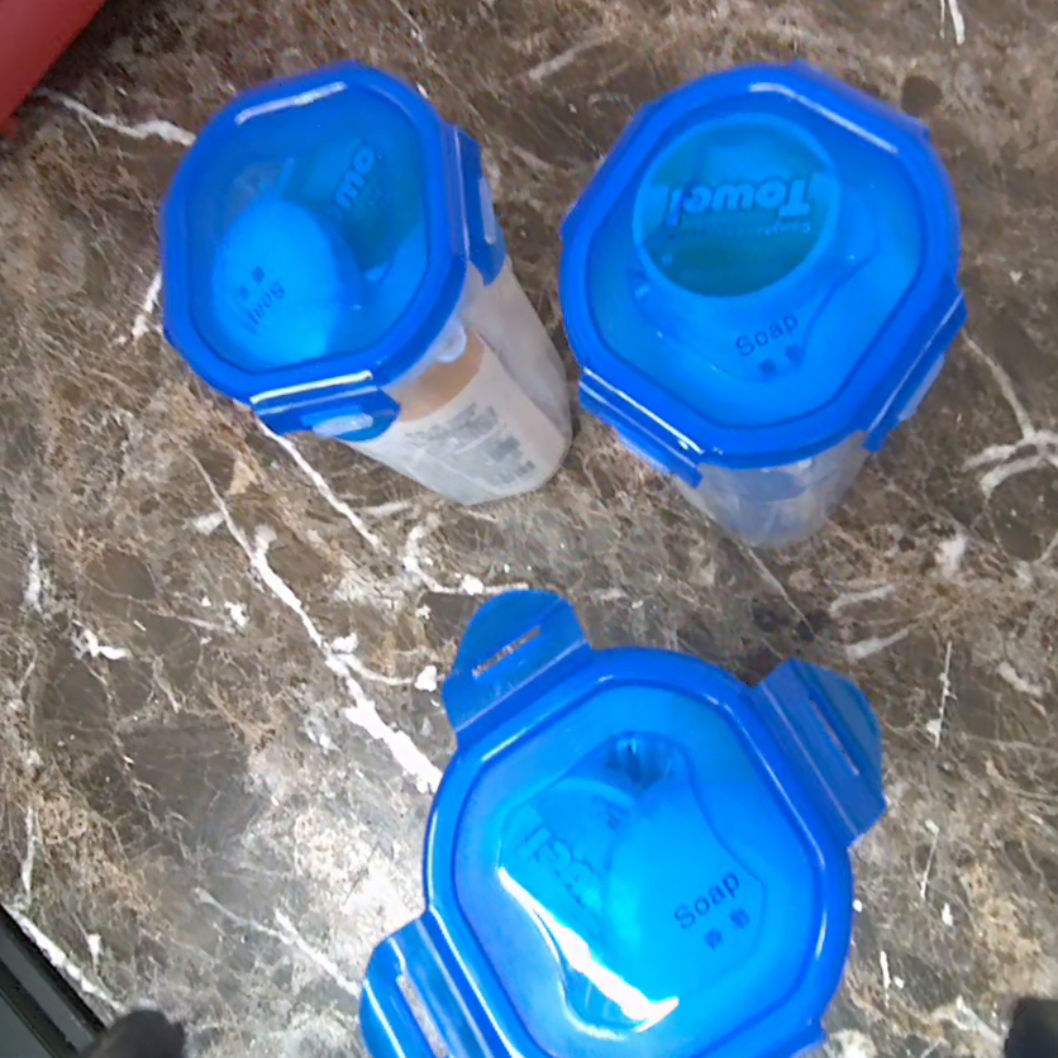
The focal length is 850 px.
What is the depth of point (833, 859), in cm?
16.4
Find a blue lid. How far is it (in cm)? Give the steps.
Location: (653, 808)
Opposite edges: (428, 825), (848, 940)
Apparent size = sqrt((848 - 428)^2 + (940 - 825)^2) = 435 px
Physical size: about 8.6 cm
Distance from the camera = focal length * physical size / apparent size = 850 * 8.6 / 435 = 16.8 cm
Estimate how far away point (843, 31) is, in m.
0.34
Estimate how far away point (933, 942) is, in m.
0.29
